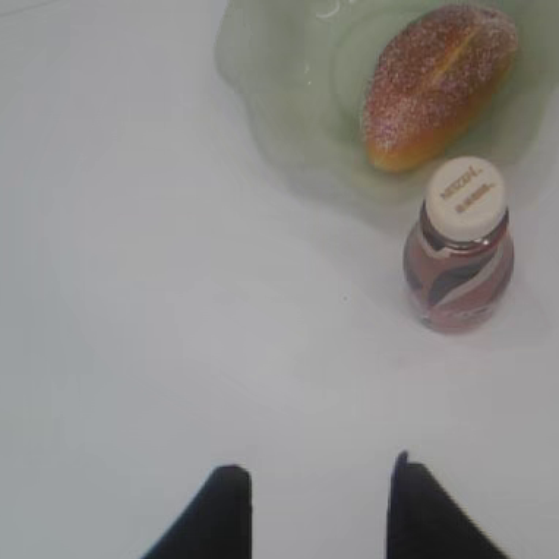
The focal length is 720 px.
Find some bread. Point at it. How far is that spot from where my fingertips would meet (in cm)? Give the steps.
Where the fingertips would meet: pixel (318, 516), depth ≈ 12.0 cm
Bread: pixel (445, 65), depth ≈ 40.7 cm
Ahead = object depth - fingertip depth = 40.7 - 12.0 = 28.7 cm
Right of the fingertips ≈ 7.7 cm
Down from the fingertips ≈ -17.9 cm
Total distance = sqrt(ahead^2 + right^2 + down^2) = sqrt(28.7^2 + 7.7^2 + (-17.9)^2) = 34.7 cm
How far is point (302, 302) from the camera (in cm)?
46.1
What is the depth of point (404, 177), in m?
0.44
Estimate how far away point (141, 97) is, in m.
0.51
